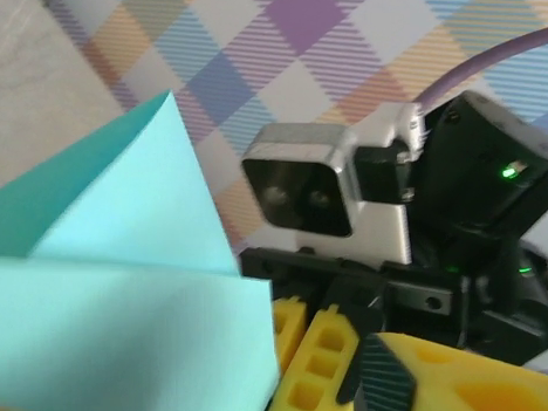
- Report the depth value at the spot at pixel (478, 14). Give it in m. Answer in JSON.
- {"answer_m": 0.608}
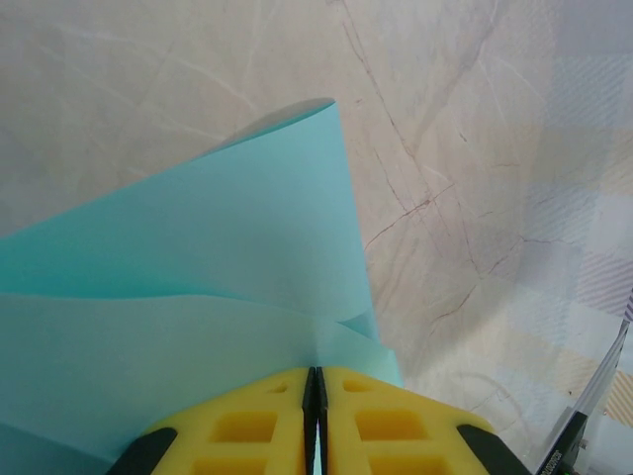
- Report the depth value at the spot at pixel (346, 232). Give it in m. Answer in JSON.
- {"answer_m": 0.089}
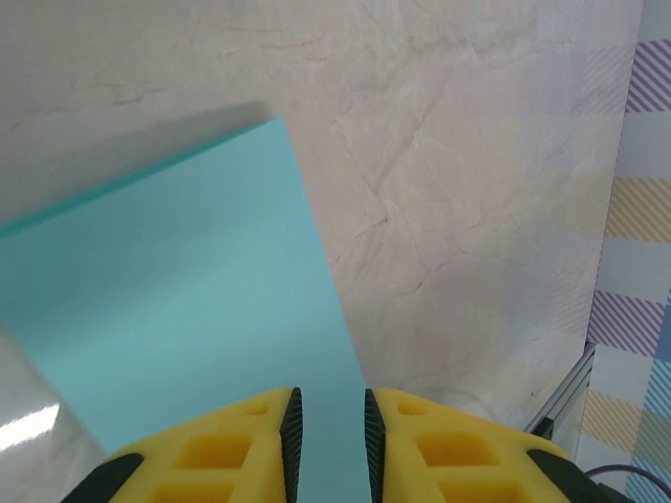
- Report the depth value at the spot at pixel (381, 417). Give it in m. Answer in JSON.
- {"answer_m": 0.074}
